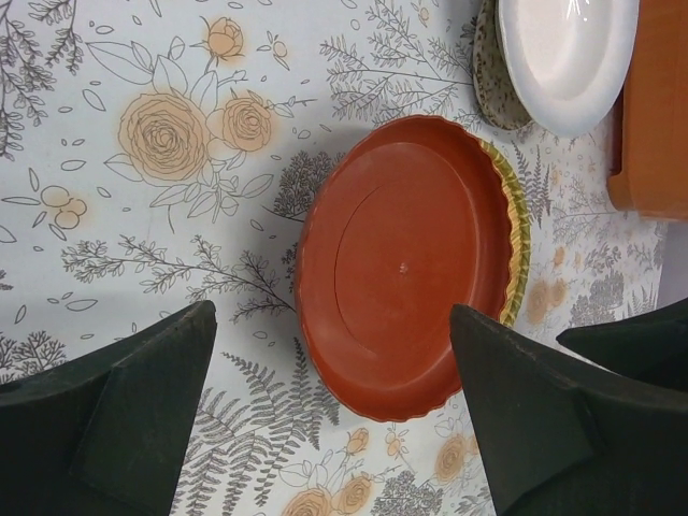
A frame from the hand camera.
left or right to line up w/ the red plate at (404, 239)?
From what I can see, right.
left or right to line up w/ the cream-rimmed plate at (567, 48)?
From what I can see, right.
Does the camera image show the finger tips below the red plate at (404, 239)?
Yes.
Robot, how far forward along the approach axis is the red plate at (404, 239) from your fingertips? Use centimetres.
That'd be 8.9 cm.
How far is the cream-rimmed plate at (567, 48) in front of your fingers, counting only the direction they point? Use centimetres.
Around 27.8 cm forward.
